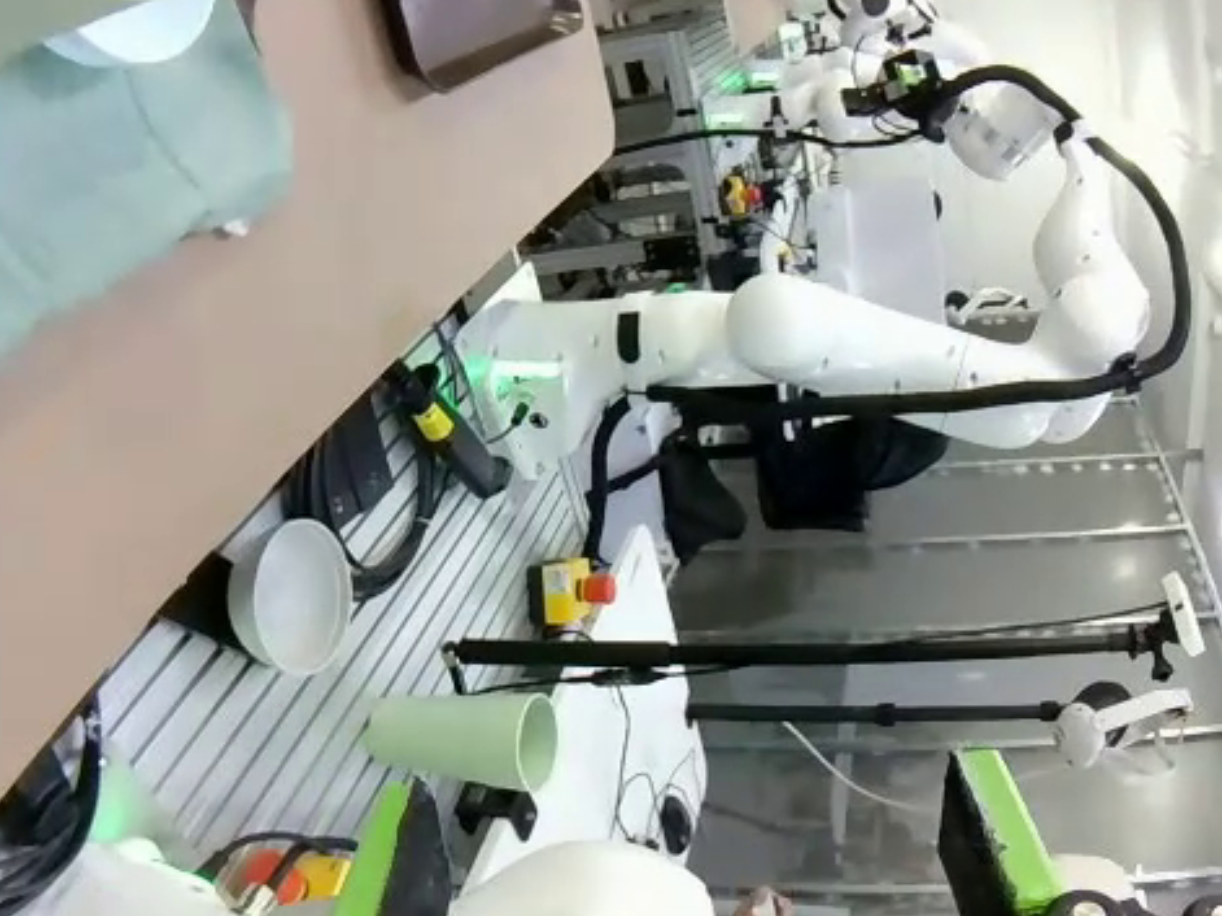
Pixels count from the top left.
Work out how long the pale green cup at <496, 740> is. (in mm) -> My estimate is 175 millimetres.
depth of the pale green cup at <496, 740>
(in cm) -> It's about 77.6 centimetres away.
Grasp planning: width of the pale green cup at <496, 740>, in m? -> Around 0.074 metres, I'd say.
